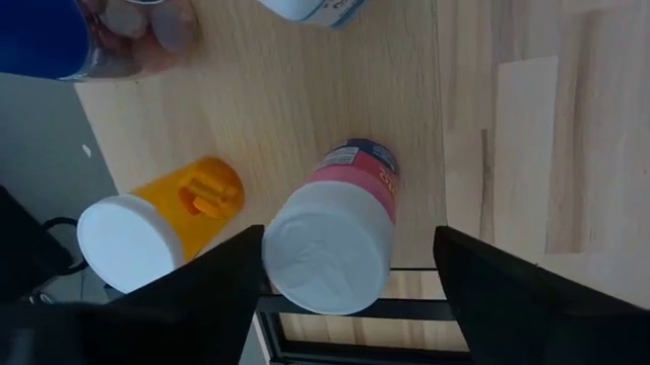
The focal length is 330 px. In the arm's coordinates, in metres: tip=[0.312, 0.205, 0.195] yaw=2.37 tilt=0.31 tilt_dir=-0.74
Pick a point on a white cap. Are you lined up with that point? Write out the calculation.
White cap: at (330, 252)
Where the gripper would land: (357, 243)
Offset right in the image ≈ -0.004 m
Offset up in the image ≈ 0.006 m (as if seen from straight overhead; perspective puts the point's pixel below the landing spot)
Image right, in the arm's axes = (cos(yaw), sin(yaw)) = (cos(2.37), sin(2.37)) = (-0.717, 0.697)
Image up, in the arm's axes = (-sin(yaw), cos(yaw)) = (-0.697, -0.717)
Move = offset right × image right + offset up × image up = -0.004 × (-0.717, 0.697) + 0.006 × (-0.697, -0.717) = (-0.001, -0.007) m
Goal = tip + move = (0.312, 0.205) + (-0.001, -0.007) = (0.311, 0.198) m
Distance to move = √((-0.001)² + (-0.007)²) = 0.007 m
Lined up (within 0.02 m)? 0.007 < 0.02, so yes
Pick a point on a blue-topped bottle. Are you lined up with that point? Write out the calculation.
Blue-topped bottle: at (41, 37)
Where the gripper would land: (357, 243)
Offset right in the image ≈ -0.087 m
Offset up in the image ≈ 0.063 m
Image right, in the arm's axes = (cos(yaw), sin(yaw)) = (cos(2.37), sin(2.37)) = (-0.717, 0.697)
Image up, in the arm's axes = (-sin(yaw), cos(yaw)) = (-0.697, -0.717)
Move = offset right × image right + offset up × image up = -0.087 × (-0.717, 0.697) + 0.063 × (-0.697, -0.717) = (0.018, -0.106) m
Goal = tip + move = (0.312, 0.205) + (0.018, -0.106) = (0.330, 0.099) m
Distance to move = √(0.018² + (-0.106)²) = 0.108 m
Lined up (within 0.02 m)? 0.108 ≥ 0.02, so no
